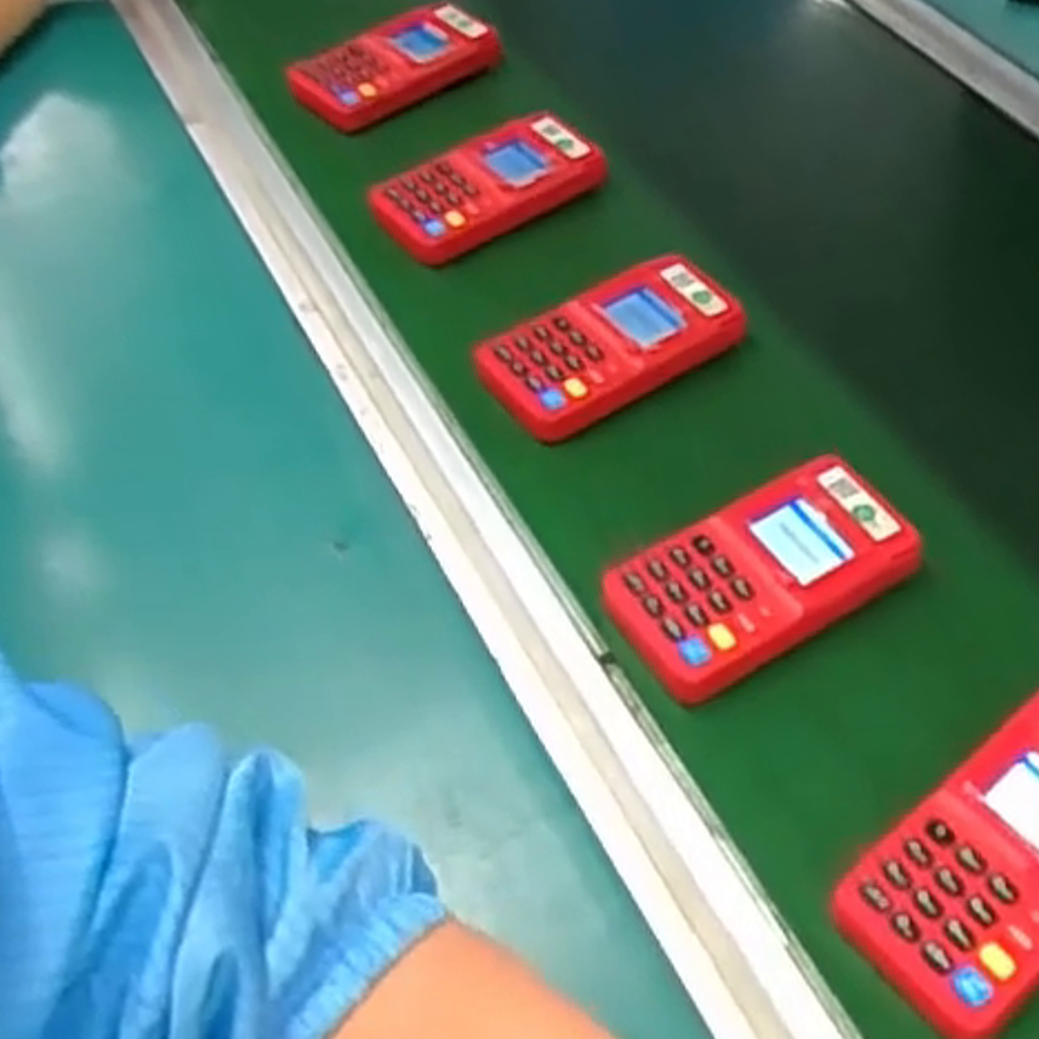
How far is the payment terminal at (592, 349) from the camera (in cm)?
66.5
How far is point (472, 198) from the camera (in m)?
0.752
